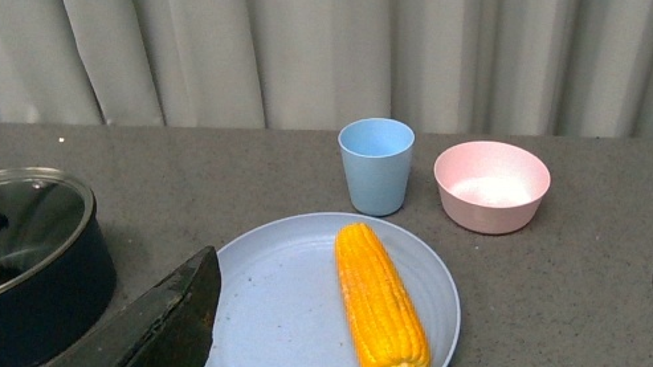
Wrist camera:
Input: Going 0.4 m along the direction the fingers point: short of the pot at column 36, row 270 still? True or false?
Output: False
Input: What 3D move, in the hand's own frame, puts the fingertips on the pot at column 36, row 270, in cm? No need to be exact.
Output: Move the gripper 26 cm to the left, 20 cm down and 20 cm forward.
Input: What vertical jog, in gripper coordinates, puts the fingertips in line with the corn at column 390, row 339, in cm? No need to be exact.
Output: Move 23 cm down.
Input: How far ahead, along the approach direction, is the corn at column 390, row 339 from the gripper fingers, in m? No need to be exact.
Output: That'd be 0.17 m.
